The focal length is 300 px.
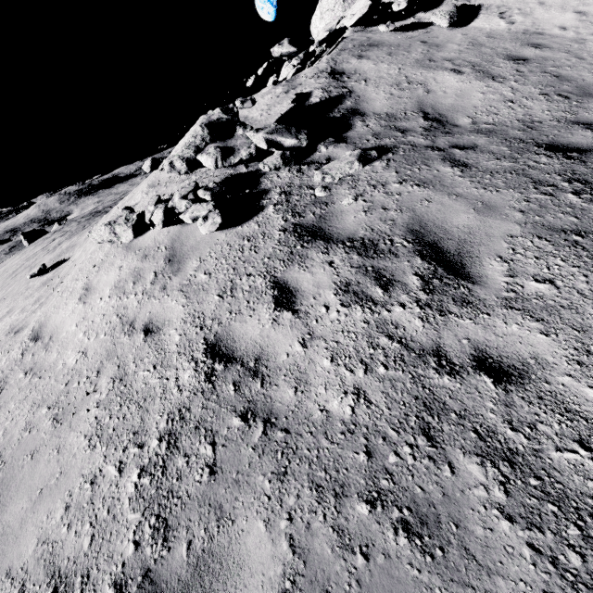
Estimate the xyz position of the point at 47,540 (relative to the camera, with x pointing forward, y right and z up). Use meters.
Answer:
(2.61, -2.19, -2.15)

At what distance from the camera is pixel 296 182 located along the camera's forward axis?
18.2 ft

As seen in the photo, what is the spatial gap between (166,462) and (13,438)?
2.48 m

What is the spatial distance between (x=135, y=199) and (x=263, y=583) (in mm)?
7950

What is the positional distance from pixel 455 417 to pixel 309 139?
5791 mm

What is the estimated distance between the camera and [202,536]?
2.27m

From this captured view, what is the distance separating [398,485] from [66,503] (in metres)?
3.06

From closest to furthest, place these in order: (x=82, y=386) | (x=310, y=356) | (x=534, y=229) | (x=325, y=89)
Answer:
(x=310, y=356), (x=534, y=229), (x=82, y=386), (x=325, y=89)

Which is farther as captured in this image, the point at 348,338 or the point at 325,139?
the point at 325,139

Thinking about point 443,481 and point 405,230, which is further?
point 405,230

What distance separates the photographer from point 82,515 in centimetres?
267

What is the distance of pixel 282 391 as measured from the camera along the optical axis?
9.84ft

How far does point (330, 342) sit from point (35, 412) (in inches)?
157

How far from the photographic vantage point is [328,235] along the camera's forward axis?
4.31m

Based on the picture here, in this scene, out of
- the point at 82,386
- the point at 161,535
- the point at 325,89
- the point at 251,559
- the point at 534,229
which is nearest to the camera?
the point at 251,559

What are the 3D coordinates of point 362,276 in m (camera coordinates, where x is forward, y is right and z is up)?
(3.64, 0.81, 0.24)

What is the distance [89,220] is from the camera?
2067 cm

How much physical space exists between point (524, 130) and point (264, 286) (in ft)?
17.4

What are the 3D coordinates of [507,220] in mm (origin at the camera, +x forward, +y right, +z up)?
(3576, 2542, 911)

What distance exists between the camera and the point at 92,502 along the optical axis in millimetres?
2729

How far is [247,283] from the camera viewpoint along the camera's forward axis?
4.15 meters

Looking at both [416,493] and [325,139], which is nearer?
[416,493]

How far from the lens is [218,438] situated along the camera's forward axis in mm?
2809
